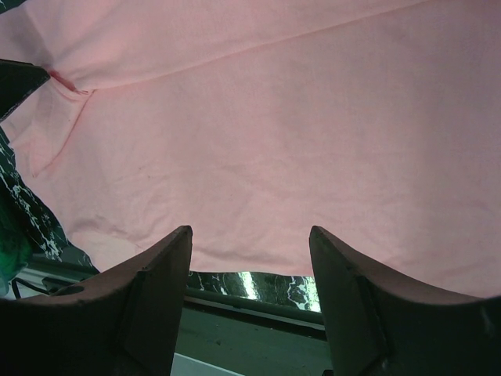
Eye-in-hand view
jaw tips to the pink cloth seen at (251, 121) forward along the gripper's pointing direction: 14 cm
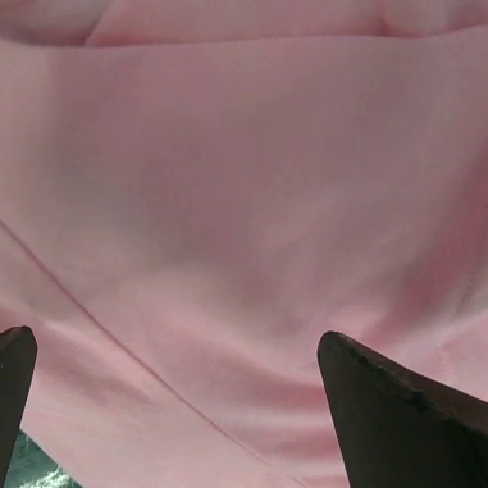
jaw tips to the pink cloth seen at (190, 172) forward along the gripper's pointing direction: 3 cm
